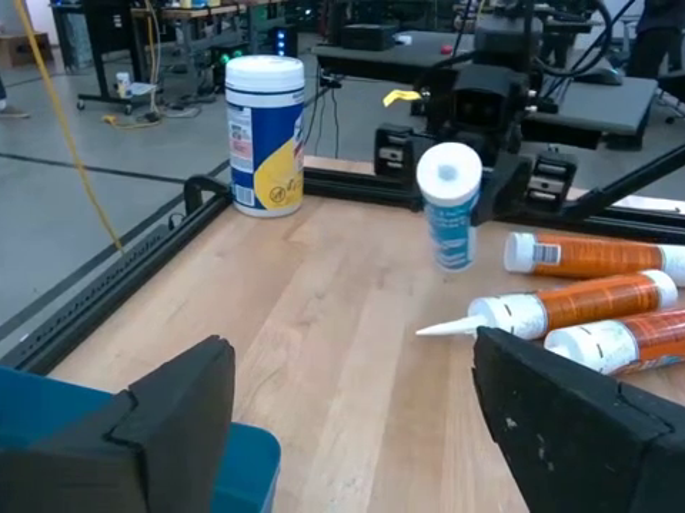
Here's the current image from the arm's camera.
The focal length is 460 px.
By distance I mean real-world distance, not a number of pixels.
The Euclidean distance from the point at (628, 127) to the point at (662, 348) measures 27.2 inches.
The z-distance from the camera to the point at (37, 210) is 97.6 inches.
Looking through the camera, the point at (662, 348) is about 16.9 inches away.
